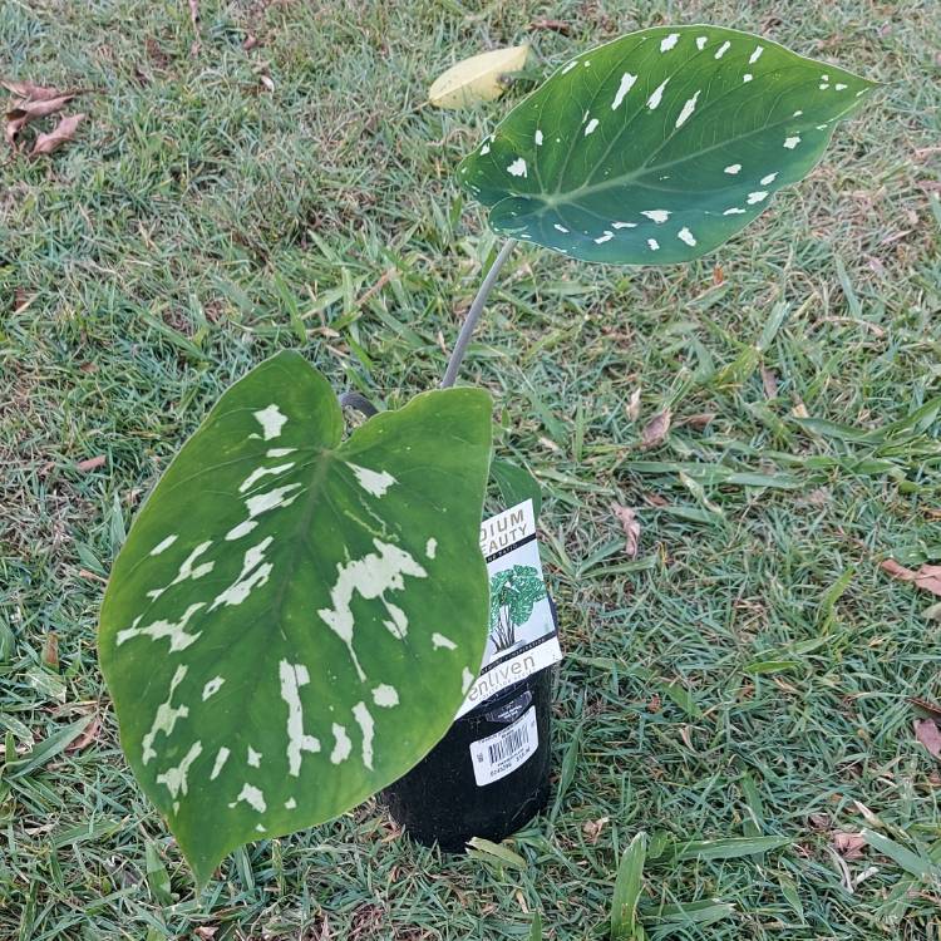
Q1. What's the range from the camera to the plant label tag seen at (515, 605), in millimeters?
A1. ~970 mm

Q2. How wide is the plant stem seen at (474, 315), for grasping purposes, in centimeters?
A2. ~0.8 cm

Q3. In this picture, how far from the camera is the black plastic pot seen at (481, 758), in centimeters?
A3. ~102.4 cm

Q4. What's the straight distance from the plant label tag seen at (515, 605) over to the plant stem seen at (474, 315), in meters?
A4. ~0.184 m

